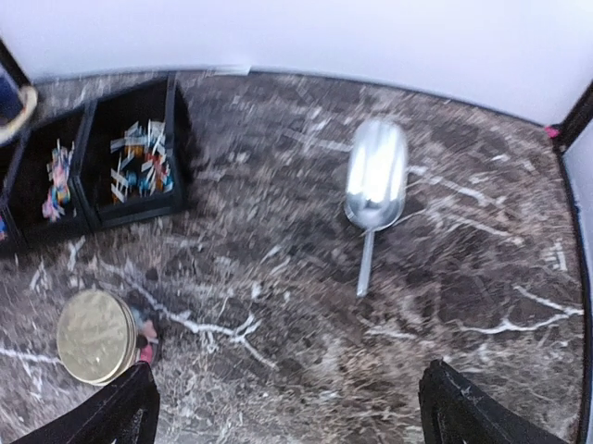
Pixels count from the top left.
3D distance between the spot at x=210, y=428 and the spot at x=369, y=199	266 millimeters
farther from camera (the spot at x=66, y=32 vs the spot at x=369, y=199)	the spot at x=66, y=32
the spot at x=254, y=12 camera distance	390 millimeters
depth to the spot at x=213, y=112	419 millimeters
